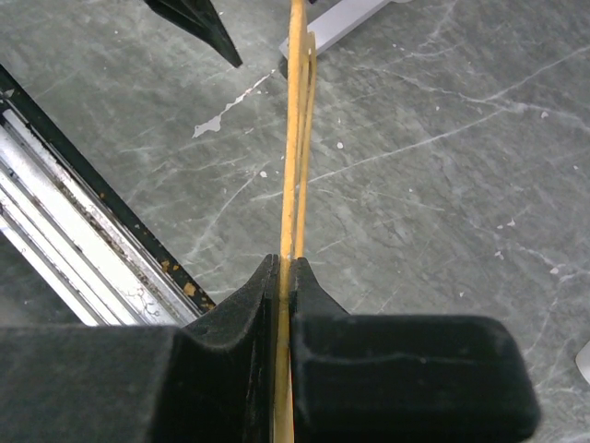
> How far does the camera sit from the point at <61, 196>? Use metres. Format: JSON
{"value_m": 0.387}
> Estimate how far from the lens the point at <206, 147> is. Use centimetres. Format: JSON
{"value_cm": 40.7}
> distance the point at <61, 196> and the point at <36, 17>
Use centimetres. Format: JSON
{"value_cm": 20.5}
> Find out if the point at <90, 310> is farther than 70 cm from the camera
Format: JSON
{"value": false}
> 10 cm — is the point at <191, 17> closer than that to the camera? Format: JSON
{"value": false}
